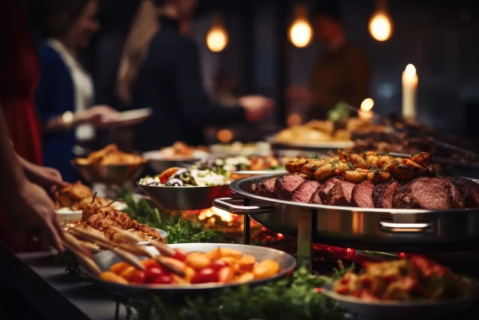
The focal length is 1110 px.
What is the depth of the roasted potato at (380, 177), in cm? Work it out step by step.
Endpoints: (367, 177), (391, 177)
Actual size ≈ 4.9 cm
Size in pixels = 391 − 367 = 24 px
Depth = focal length × actual size ÷ size in pixels = 1110 × 4.9 ÷ 24 = 226.6 cm
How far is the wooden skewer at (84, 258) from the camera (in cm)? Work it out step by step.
Endpoints: (63, 241), (101, 272)
Actual size ≈ 9.4 cm
Size in pixels = √((101 − 63)² + (272 − 241)²) = 49 px
Depth = focal length × actual size ÷ size in pixels = 1110 × 9.4 ÷ 49 = 212.9 cm
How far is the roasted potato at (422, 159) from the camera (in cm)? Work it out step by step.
Endpoints: (411, 158), (431, 158)
Actual size ≈ 4.2 cm
Size in pixels = 431 − 411 = 20 px
Depth = focal length × actual size ÷ size in pixels = 1110 × 4.2 ÷ 20 = 233.1 cm
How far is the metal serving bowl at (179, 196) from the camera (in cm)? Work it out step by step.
Endpoints: (143, 191), (233, 193)
Actual size ≈ 20.8 cm
Size in pixels = √((233 − 143)² + (193 − 191)²) = 90 px
Depth = focal length × actual size ÷ size in pixels = 1110 × 20.8 ÷ 90 = 256.5 cm
